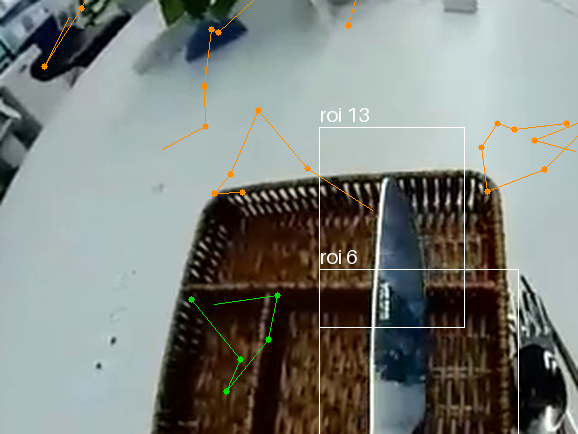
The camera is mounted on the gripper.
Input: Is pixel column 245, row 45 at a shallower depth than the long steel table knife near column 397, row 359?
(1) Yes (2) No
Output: 2
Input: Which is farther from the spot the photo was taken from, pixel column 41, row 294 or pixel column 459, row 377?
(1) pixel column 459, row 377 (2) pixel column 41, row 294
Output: 2
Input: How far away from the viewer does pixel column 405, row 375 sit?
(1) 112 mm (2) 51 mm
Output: 1
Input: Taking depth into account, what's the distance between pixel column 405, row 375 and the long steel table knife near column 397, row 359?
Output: 5 mm
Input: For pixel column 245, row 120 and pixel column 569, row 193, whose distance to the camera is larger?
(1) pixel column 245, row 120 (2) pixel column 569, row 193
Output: 1
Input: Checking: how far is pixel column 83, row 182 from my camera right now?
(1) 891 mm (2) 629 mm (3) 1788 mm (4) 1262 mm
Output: 2
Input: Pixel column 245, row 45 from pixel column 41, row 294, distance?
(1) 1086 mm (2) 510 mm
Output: 2
